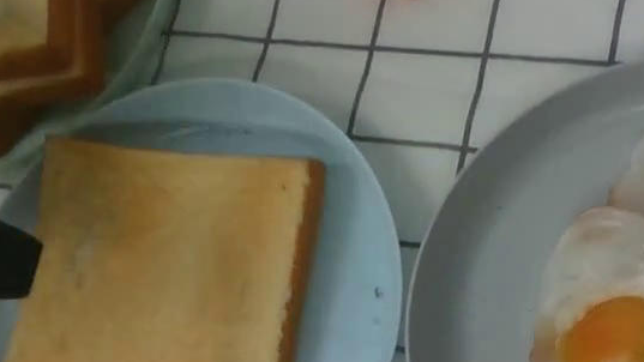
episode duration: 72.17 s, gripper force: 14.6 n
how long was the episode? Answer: 72.17 s
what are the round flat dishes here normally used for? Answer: serving food
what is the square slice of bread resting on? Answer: a light blue plate
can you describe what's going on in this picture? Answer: it's a close view of a breakfast-style table covered with a white cloth with a dark grid pattern. a slice of toasted bread sits on a light blue plate, and a fried egg with an orange yolk is on a grey plate to the right. part of another dish with something browned and bread-like shows in the top left corner, and a dark object pokes in from the left edge.
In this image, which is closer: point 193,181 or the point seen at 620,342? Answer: the point seen at 620,342
